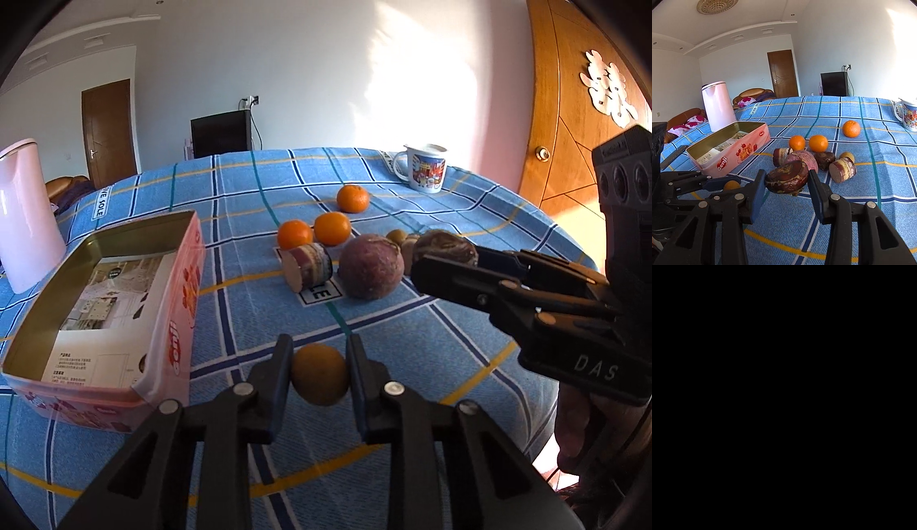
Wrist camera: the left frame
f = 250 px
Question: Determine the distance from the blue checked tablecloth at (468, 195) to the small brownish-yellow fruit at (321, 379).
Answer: about 50 cm

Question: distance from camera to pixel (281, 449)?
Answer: about 10 cm

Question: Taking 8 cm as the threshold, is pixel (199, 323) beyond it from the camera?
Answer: yep

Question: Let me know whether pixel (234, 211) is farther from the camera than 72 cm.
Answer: nope

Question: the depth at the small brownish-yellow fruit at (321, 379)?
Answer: about 10 cm

